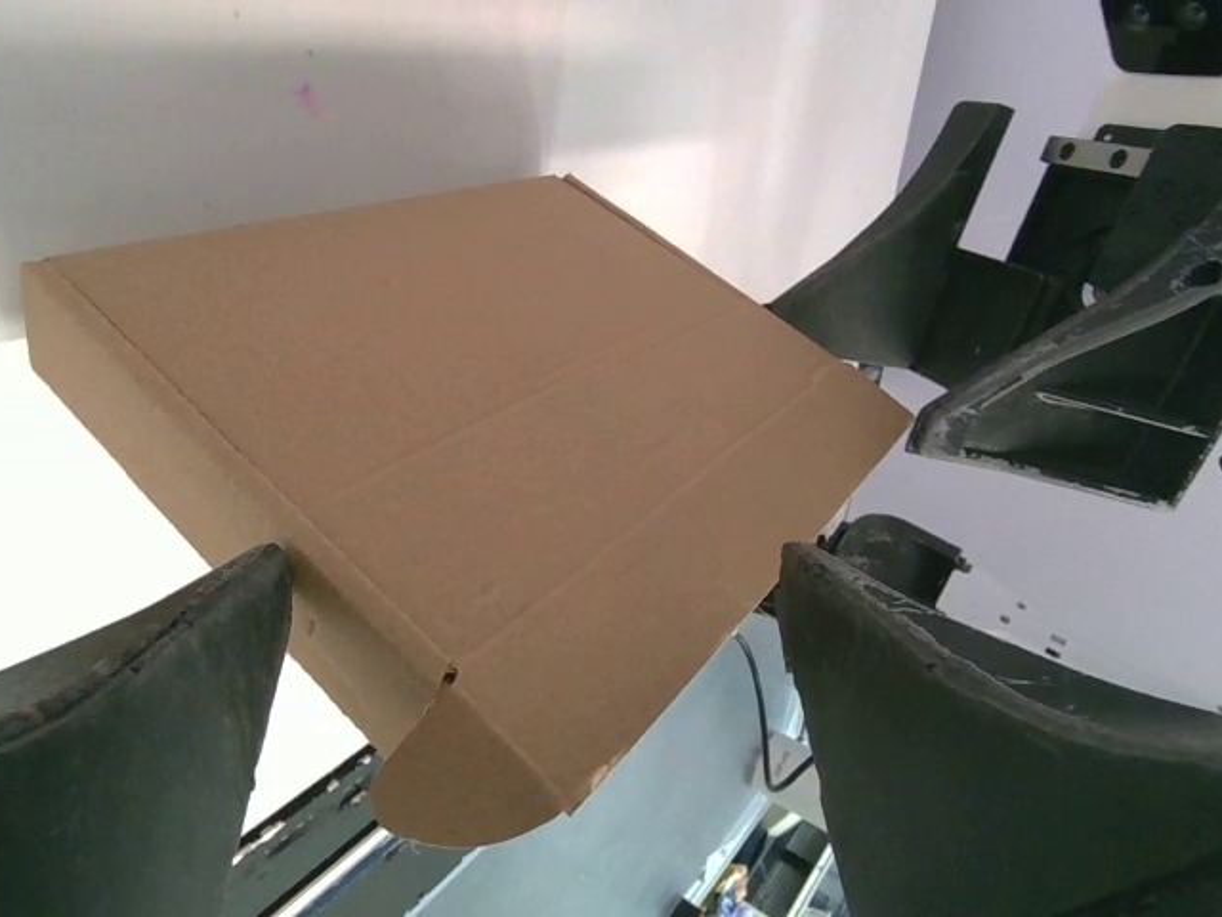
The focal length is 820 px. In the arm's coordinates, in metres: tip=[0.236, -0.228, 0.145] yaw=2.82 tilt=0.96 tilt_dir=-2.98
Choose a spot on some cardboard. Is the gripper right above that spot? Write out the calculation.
Cardboard: at (445, 390)
Spot straight below the gripper: (489, 539)
Gap right in the image ≈ 0.024 m (measured parallel to the ground, though from here the point appears left of the landing spot)
Gap up in the image ≈ 0.013 m
Image right, in the arm's axes = (cos(yaw), sin(yaw)) = (cos(2.82), sin(2.82)) = (-0.949, 0.316)
Image up, in the arm's axes = (-sin(yaw), cos(yaw)) = (-0.316, -0.949)
Move = gap right × image right + gap up × image up = 0.024 × (-0.949, 0.316) + 0.013 × (-0.316, -0.949) = (-0.027, -0.005) m
Target = tip + move = (0.236, -0.228) + (-0.027, -0.005) = (0.209, -0.233) m
Distance to move = √((-0.027)² + (-0.005)²) = 0.027 m
Lined up (within 0.02 m)? 0.027 ≥ 0.02, so no
